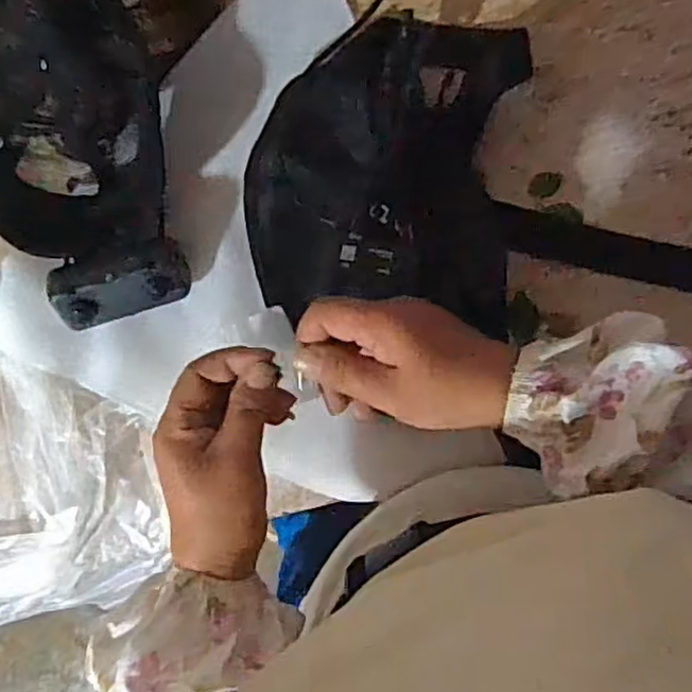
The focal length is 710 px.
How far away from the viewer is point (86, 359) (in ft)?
1.821

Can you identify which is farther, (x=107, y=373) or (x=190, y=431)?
(x=107, y=373)

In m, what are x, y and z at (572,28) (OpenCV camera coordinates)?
(0.172, -0.241, 0.556)

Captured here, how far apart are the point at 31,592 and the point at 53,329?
0.215 metres

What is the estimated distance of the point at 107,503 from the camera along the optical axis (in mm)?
552

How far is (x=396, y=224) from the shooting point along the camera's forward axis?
54.1 centimetres

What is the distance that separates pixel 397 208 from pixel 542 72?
0.147m

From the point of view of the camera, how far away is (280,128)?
53.4 cm

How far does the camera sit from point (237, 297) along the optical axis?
55.0 cm

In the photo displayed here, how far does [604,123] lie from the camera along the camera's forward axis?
543 mm

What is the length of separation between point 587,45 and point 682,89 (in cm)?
8.0

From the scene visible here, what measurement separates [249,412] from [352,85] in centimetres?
27.4

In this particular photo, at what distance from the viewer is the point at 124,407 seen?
0.550 meters

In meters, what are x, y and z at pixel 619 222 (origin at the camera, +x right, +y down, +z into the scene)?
(0.209, -0.094, 0.556)

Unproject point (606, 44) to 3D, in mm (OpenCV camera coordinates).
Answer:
(197, -228, 555)

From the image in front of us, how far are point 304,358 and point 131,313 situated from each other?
0.208 meters

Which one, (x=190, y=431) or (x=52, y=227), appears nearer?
(x=190, y=431)

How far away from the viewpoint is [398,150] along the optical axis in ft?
1.755

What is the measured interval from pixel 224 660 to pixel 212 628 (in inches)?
0.67

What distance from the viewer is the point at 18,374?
21.92 inches

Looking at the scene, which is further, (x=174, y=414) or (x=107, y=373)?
(x=107, y=373)
